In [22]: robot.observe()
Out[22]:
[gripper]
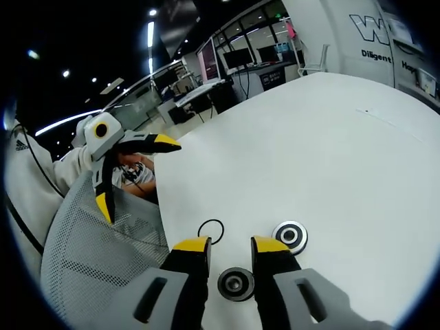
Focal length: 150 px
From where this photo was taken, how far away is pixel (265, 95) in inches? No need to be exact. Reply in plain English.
Around 22 inches.

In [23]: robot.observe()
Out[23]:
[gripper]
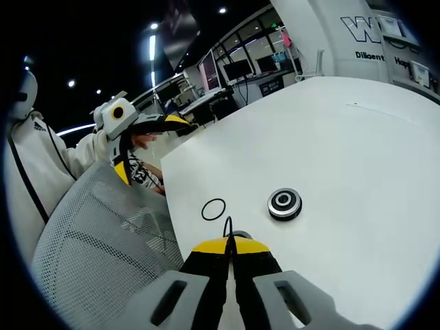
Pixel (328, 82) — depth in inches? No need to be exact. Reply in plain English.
About 22 inches.

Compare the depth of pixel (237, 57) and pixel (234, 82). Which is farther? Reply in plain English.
Pixel (237, 57) sits farther back.

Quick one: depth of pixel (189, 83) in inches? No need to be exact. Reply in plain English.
183 inches or so.

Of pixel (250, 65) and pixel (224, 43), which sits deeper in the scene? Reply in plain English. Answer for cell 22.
Pixel (224, 43) sits farther back.

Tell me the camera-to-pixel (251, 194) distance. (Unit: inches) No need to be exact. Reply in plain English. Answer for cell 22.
It's about 9 inches away.

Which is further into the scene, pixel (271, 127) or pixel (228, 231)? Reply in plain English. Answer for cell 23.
Pixel (271, 127), by depth.

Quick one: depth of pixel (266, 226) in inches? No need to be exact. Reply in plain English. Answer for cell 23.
Somewhere near 7 inches.

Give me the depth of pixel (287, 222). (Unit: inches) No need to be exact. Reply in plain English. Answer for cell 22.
I'd estimate 6 inches.

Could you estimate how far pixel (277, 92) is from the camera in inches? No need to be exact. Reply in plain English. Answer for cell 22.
It's roughly 22 inches from the lens.

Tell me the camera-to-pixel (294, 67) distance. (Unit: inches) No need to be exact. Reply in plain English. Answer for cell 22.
67 inches, roughly.

